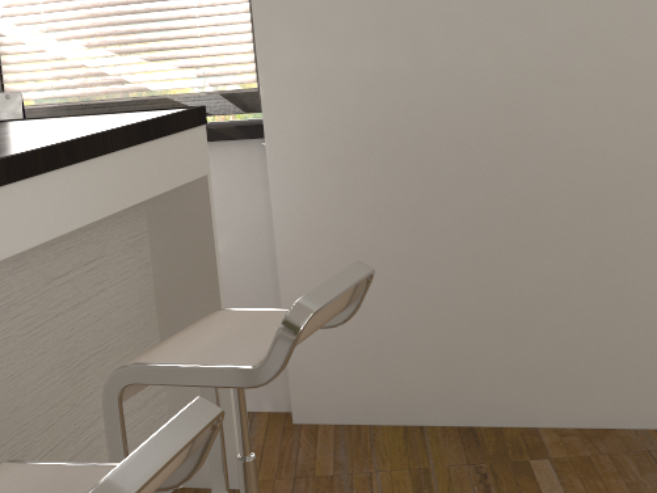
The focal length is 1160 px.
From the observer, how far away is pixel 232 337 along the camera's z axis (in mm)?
2311

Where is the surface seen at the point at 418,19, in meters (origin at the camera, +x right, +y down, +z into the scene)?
(0.28, -0.70, 3.57)

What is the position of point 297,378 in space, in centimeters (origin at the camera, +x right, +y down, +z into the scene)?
(-11, 44, 394)

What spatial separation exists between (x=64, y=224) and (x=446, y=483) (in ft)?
4.77

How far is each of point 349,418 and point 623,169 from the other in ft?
4.00

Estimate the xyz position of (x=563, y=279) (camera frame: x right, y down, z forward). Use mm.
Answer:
(725, 102, 3624)

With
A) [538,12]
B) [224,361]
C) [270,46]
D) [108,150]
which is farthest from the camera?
[270,46]

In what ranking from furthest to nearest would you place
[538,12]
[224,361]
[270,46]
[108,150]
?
[270,46] → [538,12] → [108,150] → [224,361]

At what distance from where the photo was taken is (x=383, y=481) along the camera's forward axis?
3434mm

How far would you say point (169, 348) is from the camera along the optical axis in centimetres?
228

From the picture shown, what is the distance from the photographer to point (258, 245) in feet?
13.1

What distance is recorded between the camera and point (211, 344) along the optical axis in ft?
7.47

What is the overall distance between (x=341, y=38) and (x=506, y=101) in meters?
0.56

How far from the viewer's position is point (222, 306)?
3.37 meters

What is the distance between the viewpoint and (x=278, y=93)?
3.74m

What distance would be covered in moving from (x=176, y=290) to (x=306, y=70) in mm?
845

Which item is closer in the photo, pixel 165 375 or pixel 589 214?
pixel 165 375

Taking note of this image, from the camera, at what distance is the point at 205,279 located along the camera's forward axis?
3361 mm

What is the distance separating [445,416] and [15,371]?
1605 mm

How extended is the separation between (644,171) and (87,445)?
1.79 meters

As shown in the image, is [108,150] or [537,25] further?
[537,25]

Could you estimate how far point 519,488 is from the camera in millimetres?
3307
